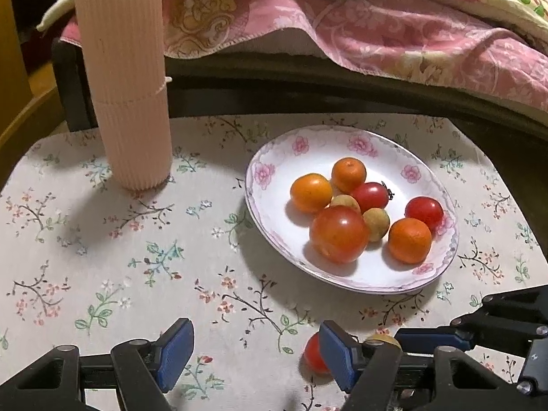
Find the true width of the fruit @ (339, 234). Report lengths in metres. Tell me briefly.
I'd estimate 0.042 m.
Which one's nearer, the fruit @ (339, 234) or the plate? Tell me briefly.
The fruit sits closer.
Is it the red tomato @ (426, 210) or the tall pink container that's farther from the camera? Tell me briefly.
The red tomato sits farther back.
